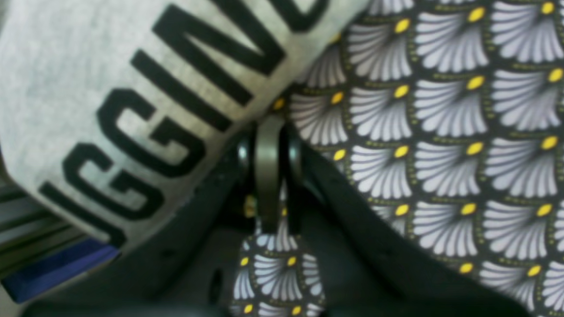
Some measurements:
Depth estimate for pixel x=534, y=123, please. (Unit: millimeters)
roughly 109 millimeters
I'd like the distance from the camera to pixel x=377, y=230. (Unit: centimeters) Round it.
roughly 7 centimeters
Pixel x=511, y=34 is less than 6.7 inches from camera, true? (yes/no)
yes
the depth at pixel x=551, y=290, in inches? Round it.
roughly 5 inches
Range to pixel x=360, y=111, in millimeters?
roughly 123 millimeters
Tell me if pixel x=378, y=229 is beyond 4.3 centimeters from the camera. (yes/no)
yes
